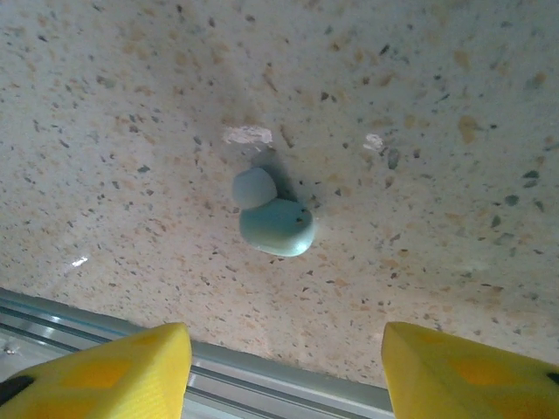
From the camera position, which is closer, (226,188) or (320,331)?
(226,188)

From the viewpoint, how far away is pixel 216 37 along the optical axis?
78 mm

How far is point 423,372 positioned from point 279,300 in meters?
0.065

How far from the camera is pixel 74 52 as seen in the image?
0.313 ft

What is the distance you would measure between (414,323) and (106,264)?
5.31 inches

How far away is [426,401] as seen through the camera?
6.7 cm

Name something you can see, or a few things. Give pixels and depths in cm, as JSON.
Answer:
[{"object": "pale blue earbud", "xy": [275, 223], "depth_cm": 9.0}]

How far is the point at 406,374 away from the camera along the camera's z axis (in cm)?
7.7

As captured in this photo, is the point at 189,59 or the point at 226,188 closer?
the point at 189,59

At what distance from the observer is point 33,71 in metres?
0.105

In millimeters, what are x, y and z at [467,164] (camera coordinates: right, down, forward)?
(40, -11, 74)

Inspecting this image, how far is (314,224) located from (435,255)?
3.3 cm

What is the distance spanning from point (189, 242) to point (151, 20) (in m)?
0.073

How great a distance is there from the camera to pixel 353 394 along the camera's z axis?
14.6 centimetres

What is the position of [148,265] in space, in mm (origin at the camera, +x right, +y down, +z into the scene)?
(-57, 23, 147)

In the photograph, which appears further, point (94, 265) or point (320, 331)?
point (94, 265)

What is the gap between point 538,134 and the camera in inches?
2.57

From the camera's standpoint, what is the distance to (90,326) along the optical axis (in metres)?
0.218
